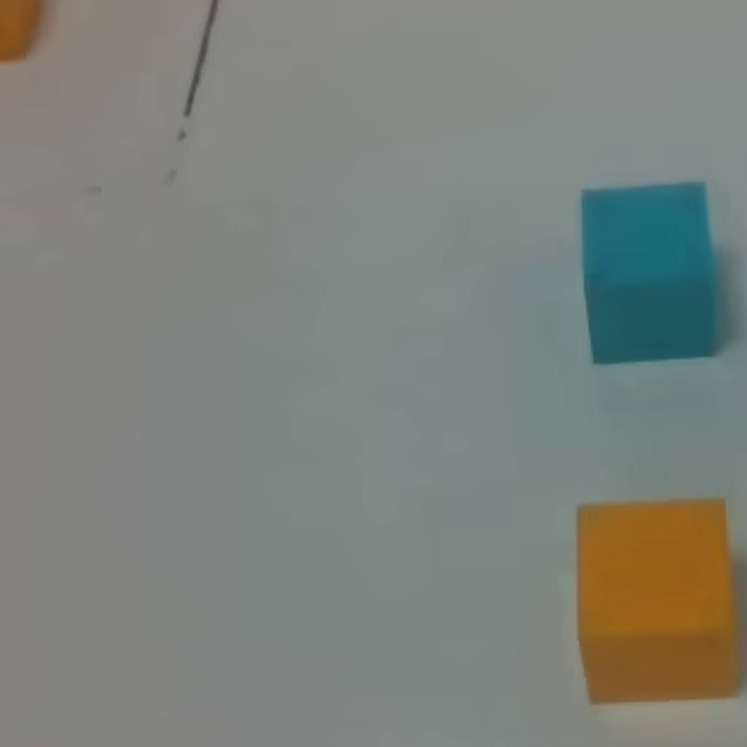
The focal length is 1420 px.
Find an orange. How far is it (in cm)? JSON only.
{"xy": [658, 599], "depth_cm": 36.4}
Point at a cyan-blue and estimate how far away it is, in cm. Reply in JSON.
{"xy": [648, 273], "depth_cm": 43.3}
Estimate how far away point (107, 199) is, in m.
0.526
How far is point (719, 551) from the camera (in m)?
0.371
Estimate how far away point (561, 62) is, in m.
0.561
